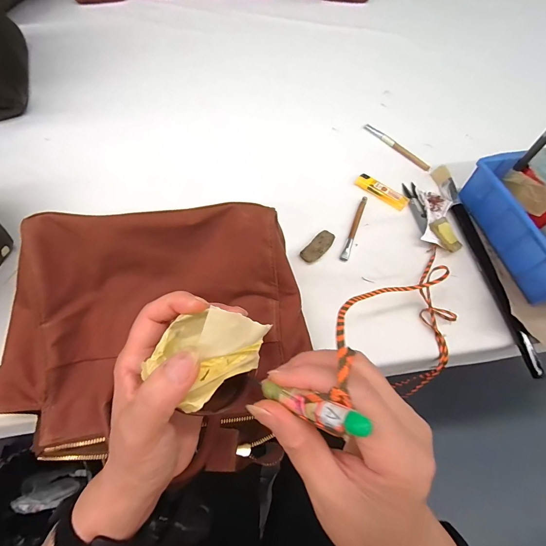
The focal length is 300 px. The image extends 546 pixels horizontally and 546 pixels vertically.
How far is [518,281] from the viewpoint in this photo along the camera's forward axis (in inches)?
14.52

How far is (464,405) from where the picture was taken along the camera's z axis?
142.7 cm

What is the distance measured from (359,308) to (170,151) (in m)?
0.388

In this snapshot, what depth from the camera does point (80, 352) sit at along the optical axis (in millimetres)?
292

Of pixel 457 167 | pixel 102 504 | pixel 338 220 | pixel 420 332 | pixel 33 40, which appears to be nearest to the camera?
pixel 102 504

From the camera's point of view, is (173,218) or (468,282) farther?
(468,282)

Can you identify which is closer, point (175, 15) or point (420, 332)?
point (420, 332)

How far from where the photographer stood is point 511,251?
37.2cm

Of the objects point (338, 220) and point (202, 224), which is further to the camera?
point (338, 220)

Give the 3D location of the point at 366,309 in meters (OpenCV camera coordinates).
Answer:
(0.112, 0.043, 0.361)

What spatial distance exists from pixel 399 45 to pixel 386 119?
0.759 ft

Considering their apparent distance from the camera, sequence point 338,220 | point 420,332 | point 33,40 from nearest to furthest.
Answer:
point 420,332 < point 338,220 < point 33,40

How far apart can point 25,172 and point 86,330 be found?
0.317m

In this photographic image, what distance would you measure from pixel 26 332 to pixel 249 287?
0.686 ft

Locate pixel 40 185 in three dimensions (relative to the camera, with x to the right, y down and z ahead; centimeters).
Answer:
(-34.3, -12.9, 44.7)

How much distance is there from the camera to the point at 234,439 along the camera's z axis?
0.282 metres

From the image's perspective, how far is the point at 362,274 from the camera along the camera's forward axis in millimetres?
377

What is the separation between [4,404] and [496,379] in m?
1.619

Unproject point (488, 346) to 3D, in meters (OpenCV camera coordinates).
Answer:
(0.240, 0.081, 0.337)

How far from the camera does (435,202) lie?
16.81 inches

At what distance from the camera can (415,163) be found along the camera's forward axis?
47.2 cm

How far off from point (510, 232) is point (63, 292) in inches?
19.65

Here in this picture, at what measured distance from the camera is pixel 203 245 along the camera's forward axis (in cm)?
28.6
